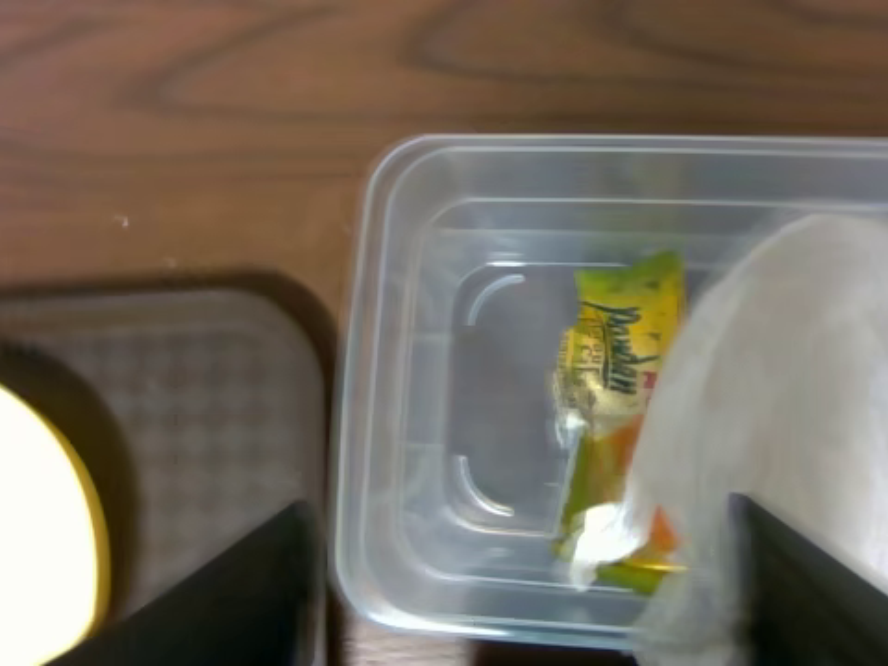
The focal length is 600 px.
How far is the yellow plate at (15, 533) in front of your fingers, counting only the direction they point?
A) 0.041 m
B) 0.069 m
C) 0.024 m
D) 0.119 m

D)

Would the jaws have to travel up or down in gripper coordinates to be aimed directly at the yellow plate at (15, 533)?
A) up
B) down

B)

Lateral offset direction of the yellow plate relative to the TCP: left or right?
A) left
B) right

A)

